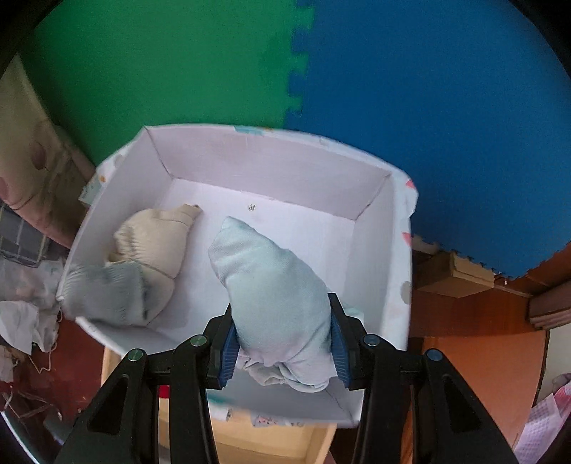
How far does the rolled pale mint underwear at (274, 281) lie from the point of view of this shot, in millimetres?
approximately 91 mm
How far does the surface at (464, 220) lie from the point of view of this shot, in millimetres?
approximately 399 mm
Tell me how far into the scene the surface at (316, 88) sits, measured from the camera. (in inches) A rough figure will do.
approximately 10 in
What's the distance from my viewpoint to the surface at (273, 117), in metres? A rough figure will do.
approximately 0.33 m
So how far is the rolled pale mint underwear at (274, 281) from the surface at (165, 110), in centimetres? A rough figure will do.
approximately 43 cm
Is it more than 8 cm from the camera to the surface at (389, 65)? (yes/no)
yes
